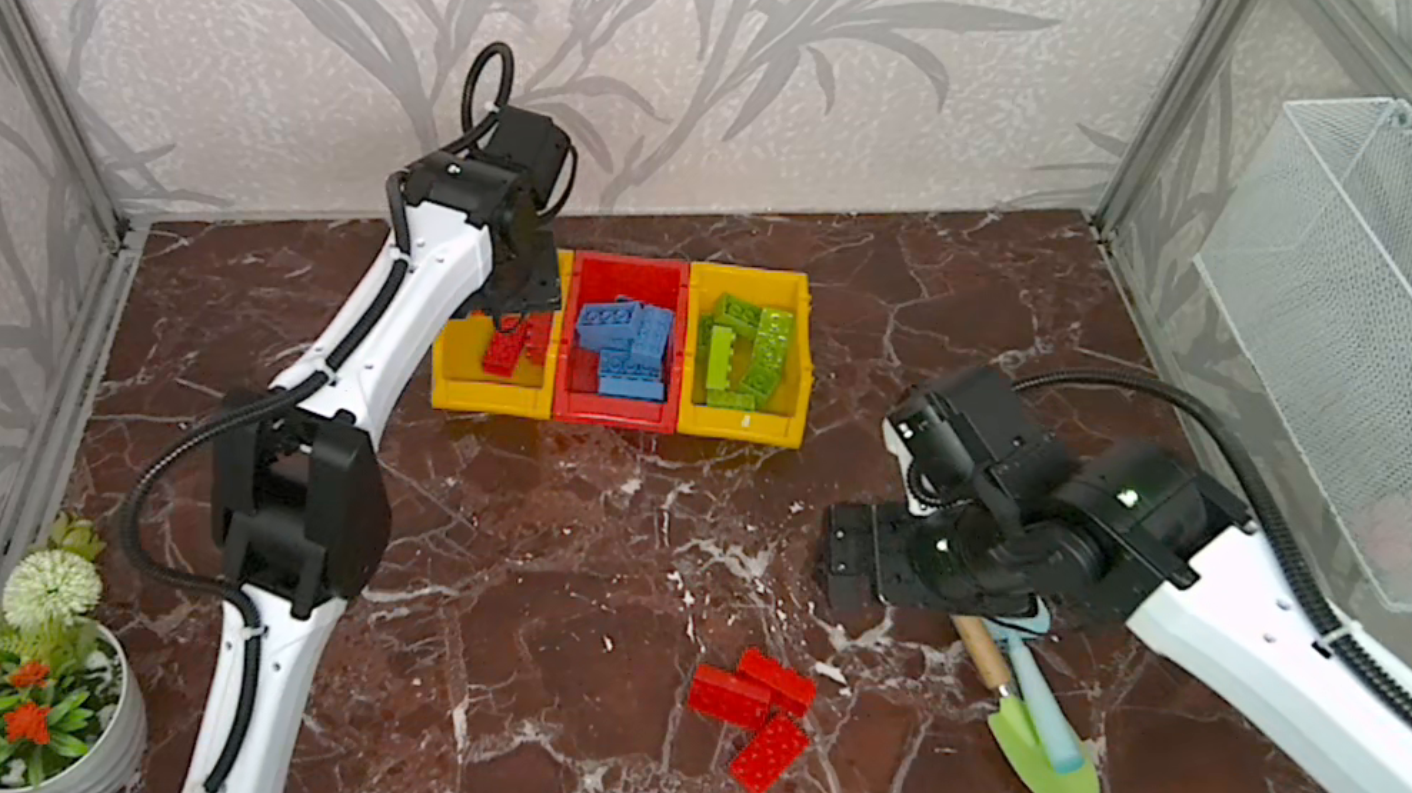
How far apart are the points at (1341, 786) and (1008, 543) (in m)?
0.16
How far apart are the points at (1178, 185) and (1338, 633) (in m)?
0.83
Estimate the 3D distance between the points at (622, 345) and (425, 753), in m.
0.43
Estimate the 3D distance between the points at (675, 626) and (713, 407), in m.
0.22
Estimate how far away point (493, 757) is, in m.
0.85
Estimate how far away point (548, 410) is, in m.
1.02
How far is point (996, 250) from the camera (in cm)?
120.9
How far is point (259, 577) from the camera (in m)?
0.65
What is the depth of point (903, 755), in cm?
84.8
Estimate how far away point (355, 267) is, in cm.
120.0
